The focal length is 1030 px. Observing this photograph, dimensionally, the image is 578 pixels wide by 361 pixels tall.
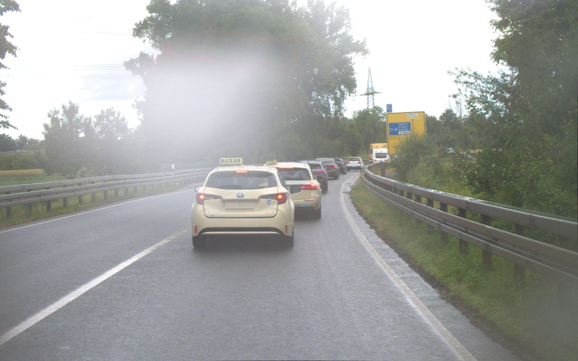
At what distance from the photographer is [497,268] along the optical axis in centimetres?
1383

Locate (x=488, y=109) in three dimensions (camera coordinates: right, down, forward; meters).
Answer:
(4.88, -1.62, 24.99)

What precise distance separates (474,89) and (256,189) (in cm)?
1010

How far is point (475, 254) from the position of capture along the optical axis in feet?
46.1

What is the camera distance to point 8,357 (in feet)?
26.7

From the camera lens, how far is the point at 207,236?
56.7ft

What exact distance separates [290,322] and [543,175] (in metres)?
9.41

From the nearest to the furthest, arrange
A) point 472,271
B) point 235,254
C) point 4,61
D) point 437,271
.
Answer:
point 472,271 → point 437,271 → point 235,254 → point 4,61

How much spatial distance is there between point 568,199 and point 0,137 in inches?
797

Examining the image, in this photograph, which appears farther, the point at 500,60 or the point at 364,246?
the point at 500,60

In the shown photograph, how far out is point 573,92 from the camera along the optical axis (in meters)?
19.7

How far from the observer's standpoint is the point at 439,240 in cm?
1868

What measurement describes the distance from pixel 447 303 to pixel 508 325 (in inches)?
87.0

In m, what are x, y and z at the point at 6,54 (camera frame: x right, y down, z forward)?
(-7.84, -3.39, 28.82)

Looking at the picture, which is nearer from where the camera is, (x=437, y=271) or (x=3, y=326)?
(x=3, y=326)

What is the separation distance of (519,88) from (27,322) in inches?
647

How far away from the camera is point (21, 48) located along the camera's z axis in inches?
1130

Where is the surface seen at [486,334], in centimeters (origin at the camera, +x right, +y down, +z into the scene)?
(178, 140, 919)

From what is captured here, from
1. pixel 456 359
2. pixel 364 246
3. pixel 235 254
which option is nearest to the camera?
pixel 456 359

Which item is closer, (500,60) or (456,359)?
(456,359)

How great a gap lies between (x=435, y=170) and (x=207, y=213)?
31.0 meters

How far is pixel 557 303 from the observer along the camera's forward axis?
10.2 m

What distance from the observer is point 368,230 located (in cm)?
2249
